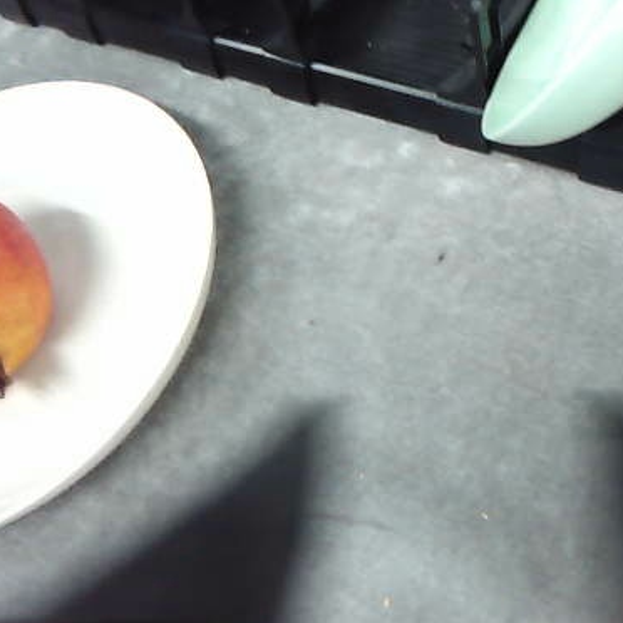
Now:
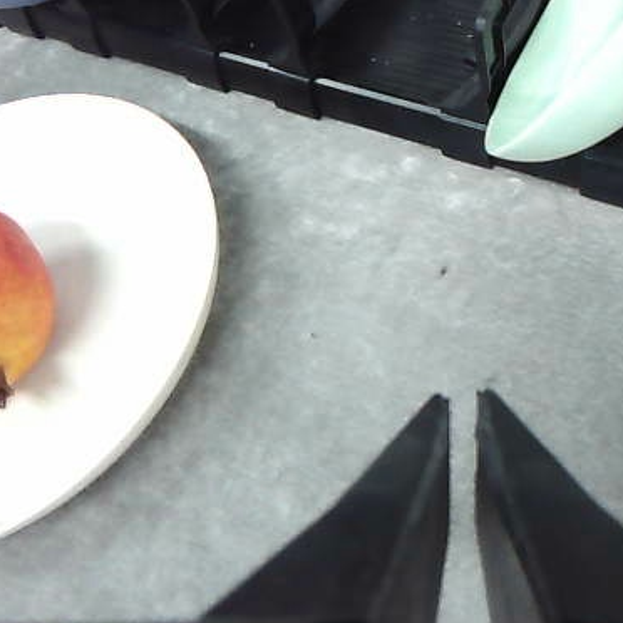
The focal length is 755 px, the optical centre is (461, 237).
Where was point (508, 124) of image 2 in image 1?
[505, 108]
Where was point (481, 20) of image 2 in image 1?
[476, 3]
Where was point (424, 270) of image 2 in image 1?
[422, 256]
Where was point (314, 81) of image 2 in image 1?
[309, 66]
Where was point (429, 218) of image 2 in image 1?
[427, 204]
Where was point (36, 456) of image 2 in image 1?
[35, 445]
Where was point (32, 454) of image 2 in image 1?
[31, 443]
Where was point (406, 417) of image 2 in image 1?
[404, 404]
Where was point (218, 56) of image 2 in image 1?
[213, 42]
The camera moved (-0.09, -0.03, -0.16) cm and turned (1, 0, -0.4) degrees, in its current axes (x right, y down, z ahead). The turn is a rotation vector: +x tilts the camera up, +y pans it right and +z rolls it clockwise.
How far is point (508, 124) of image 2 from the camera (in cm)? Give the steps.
Match in image 1: (505, 108)
Lens distortion: small
With the camera's turn undone = (505, 108) rotated by (-1, 0, 0.4) degrees = (506, 122)
Disparity in x = 506 - 508 = -2 px, too small to triangulate
Depth ≈ 23.8 cm
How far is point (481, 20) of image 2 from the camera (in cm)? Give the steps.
Match in image 1: (476, 3)
Lens distortion: small
With the camera's turn undone = (476, 3) rotated by (-1, 0, 0.4) degrees = (478, 17)
Disparity in x = 478 - 481 = -3 px, too small to triangulate
Depth ≈ 25.6 cm
